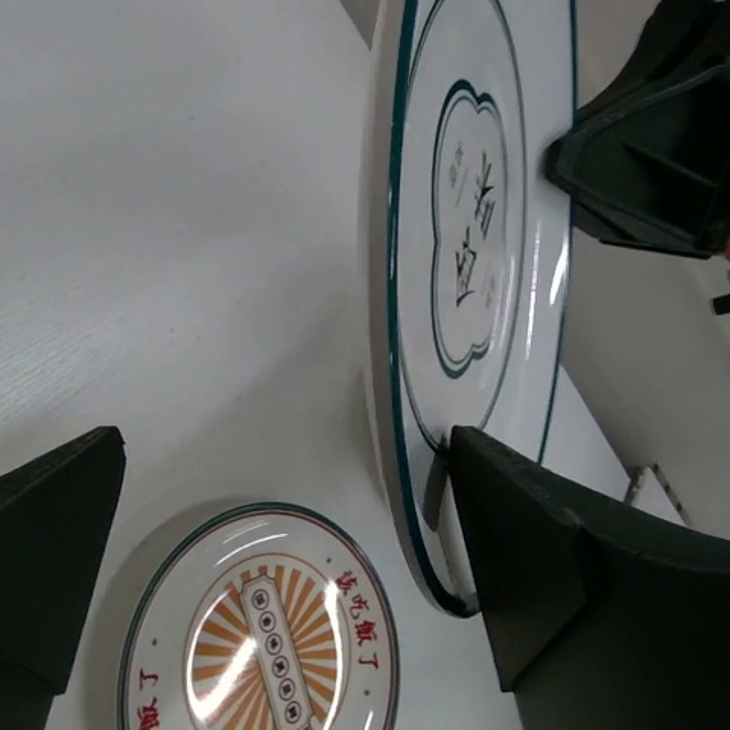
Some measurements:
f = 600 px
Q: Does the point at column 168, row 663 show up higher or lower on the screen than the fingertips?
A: lower
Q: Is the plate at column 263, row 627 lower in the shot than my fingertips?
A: yes
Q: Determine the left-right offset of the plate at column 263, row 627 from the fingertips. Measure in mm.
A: 17 millimeters left
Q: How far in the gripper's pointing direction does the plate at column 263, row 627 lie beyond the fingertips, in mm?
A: 17 millimeters
